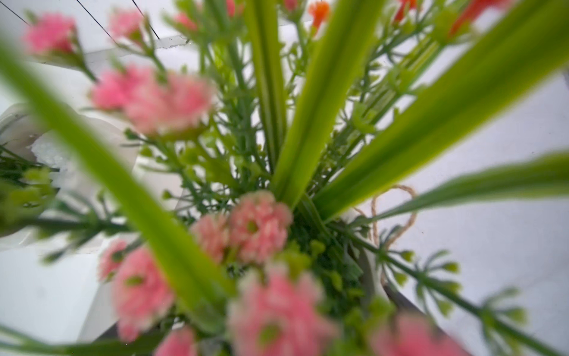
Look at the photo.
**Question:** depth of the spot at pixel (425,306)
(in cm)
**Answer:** 10 centimetres

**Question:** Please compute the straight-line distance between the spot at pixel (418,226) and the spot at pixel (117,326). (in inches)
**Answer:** 7 inches

